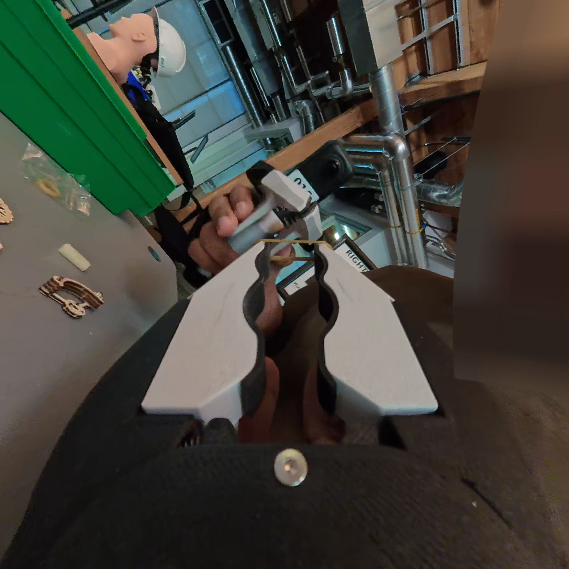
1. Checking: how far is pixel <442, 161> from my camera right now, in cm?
Around 271.7 centimetres.
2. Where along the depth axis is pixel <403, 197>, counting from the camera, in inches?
Its depth is about 103.4 inches.
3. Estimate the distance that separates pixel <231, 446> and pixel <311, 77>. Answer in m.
Estimated: 4.572 metres.
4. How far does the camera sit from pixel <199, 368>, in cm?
It's about 7.4 centimetres away.
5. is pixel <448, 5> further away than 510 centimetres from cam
no
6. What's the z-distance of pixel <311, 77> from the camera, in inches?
It's roughly 143.5 inches from the lens.
